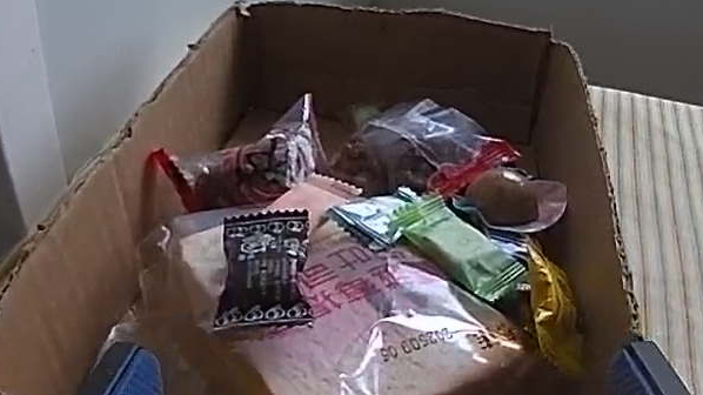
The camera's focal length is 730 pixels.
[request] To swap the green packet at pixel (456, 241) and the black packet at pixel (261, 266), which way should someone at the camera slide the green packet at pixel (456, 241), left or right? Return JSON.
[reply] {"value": "left"}
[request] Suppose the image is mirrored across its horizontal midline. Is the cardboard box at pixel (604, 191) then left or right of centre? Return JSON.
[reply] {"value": "right"}
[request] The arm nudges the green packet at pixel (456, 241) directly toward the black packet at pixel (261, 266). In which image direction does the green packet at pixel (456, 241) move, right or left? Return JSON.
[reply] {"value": "left"}
